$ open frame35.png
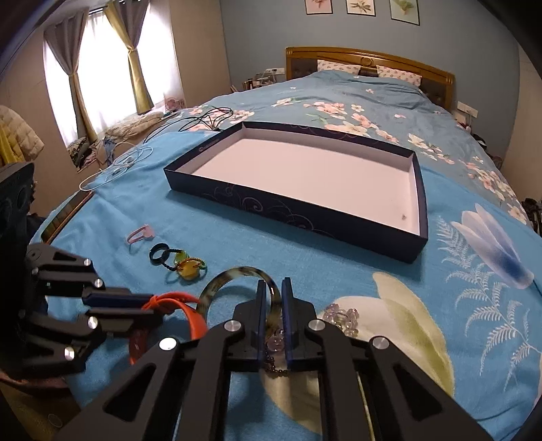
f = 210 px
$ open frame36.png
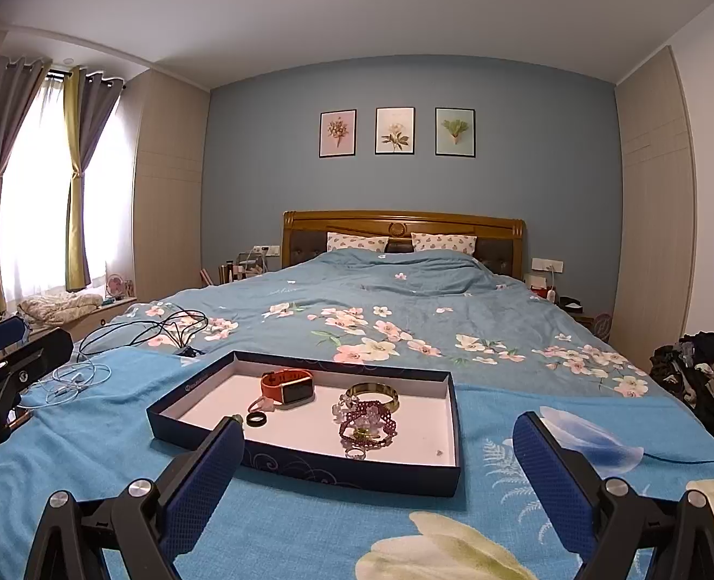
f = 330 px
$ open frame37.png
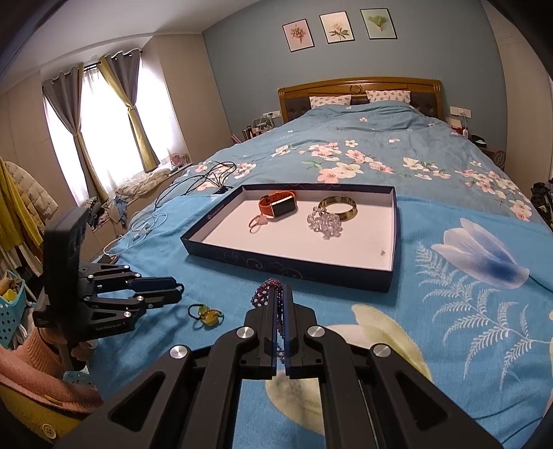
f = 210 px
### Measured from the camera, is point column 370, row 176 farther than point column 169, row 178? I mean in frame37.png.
nope

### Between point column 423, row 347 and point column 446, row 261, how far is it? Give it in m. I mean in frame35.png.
around 0.092 meters

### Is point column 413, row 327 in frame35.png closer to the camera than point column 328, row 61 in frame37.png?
yep

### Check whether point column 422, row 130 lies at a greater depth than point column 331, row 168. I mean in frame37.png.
yep

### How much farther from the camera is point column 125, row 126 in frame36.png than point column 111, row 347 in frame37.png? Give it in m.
1.817 meters

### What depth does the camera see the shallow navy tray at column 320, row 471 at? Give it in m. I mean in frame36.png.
around 0.233 meters

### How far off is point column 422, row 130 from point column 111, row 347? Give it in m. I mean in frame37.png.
around 1.704 meters

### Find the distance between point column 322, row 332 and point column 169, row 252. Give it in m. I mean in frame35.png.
around 0.160 meters

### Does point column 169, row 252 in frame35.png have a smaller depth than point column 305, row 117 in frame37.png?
yep

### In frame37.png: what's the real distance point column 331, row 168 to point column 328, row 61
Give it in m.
around 1.985 meters

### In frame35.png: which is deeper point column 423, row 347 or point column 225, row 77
point column 225, row 77

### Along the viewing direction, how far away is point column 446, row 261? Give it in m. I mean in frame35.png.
around 0.145 meters

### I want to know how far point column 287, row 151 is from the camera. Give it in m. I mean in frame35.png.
around 0.298 meters

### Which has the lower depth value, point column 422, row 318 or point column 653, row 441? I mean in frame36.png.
point column 653, row 441

